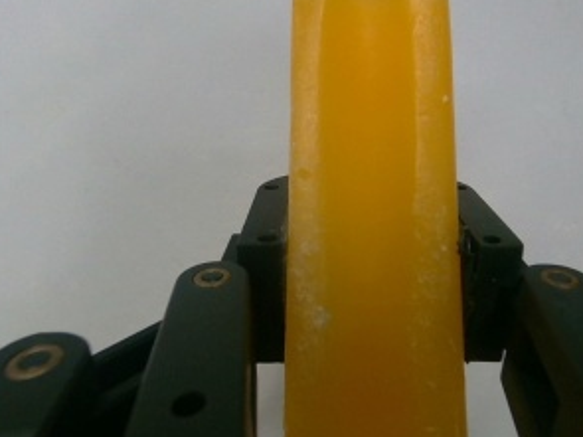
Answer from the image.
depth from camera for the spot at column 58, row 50 That's 18.9 cm.
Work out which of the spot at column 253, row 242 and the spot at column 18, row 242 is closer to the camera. The spot at column 253, row 242, by the look of it.
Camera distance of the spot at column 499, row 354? I'd say 8.2 cm.
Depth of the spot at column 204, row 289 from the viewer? It's 7.5 cm away.
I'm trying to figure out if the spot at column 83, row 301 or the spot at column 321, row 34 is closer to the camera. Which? It's the spot at column 321, row 34.
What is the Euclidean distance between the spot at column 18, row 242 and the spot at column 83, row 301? Close to 3.5 cm.
